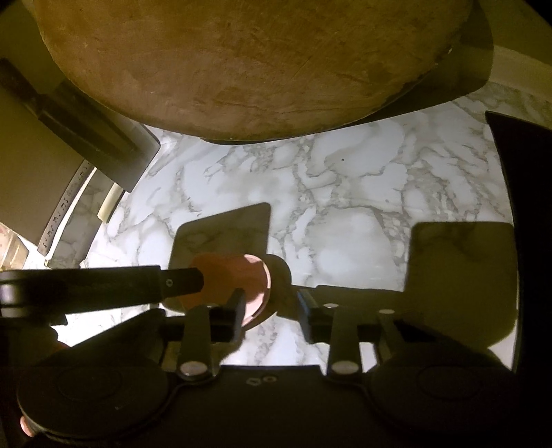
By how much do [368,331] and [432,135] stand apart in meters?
0.22

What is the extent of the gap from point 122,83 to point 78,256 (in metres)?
0.25

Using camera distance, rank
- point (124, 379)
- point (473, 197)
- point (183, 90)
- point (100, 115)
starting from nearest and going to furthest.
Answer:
point (124, 379)
point (473, 197)
point (183, 90)
point (100, 115)

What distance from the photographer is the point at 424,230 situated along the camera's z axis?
169 mm

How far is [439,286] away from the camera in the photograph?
14.8 centimetres

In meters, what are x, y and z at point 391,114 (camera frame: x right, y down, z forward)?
(0.129, -0.128, 0.232)

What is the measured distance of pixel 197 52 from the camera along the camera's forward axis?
16.7cm

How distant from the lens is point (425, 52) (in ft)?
0.47

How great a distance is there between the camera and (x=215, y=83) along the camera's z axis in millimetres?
199

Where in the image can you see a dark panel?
(518, 172)

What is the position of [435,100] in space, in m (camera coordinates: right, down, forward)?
(0.185, -0.151, 0.218)

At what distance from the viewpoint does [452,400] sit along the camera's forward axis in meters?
0.04

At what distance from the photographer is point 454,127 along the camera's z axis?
19.7cm

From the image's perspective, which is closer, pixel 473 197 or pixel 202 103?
pixel 473 197

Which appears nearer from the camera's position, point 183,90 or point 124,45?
point 124,45

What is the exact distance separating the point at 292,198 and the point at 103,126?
27.9 centimetres

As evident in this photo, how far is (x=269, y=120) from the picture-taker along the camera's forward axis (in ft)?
0.79

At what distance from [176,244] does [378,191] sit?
0.20m
